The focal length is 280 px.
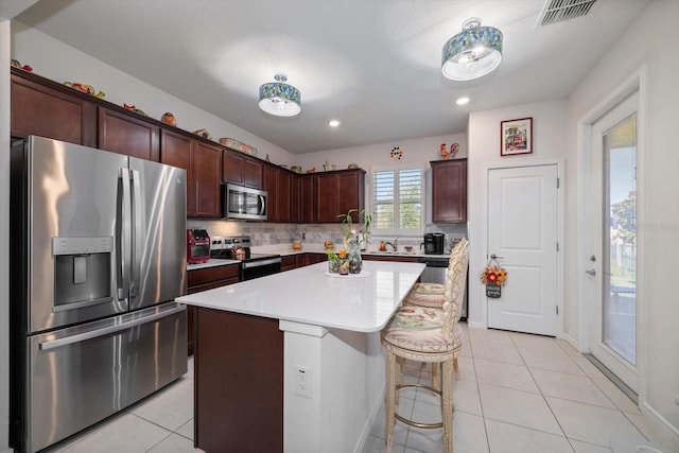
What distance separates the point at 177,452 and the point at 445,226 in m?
4.07

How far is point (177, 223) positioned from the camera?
89.7 inches

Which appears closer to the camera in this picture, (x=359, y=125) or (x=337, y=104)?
(x=337, y=104)

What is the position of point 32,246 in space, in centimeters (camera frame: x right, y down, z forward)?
(-165, 11, 149)

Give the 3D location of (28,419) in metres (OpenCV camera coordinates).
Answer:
(-1.67, 1.03, 1.48)

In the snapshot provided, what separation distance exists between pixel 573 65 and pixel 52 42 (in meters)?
4.42

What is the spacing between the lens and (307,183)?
5.04m

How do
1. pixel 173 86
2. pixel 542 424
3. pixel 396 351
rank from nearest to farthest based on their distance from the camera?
pixel 396 351, pixel 542 424, pixel 173 86

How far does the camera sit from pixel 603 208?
8.52 ft

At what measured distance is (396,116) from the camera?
368cm

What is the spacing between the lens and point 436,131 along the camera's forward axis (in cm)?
425

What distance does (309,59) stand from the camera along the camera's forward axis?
2.46 meters

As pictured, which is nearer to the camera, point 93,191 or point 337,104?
point 93,191

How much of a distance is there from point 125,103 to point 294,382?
10.0ft

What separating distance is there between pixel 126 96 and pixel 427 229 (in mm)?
4189

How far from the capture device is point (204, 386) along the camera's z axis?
4.75ft

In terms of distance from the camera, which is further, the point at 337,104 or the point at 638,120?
the point at 337,104

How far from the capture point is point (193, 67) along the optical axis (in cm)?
256

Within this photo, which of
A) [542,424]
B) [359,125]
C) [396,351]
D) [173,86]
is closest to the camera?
[396,351]

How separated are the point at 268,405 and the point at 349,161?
172 inches

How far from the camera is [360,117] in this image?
3.71m

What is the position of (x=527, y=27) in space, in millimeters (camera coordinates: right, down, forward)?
(1373, -1454, 2020)

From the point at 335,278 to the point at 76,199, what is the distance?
1.68 m
